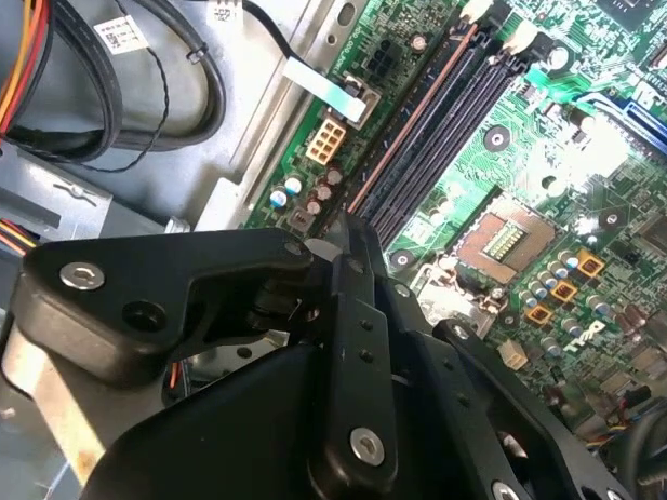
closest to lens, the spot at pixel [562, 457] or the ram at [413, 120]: The spot at pixel [562, 457]
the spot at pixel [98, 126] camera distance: 21 cm
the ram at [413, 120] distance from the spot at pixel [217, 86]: 9 cm
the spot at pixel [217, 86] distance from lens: 19 cm
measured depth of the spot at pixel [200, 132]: 20 cm
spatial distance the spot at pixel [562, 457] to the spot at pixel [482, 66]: 15 cm
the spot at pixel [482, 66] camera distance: 17 cm
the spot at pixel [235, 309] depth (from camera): 10 cm
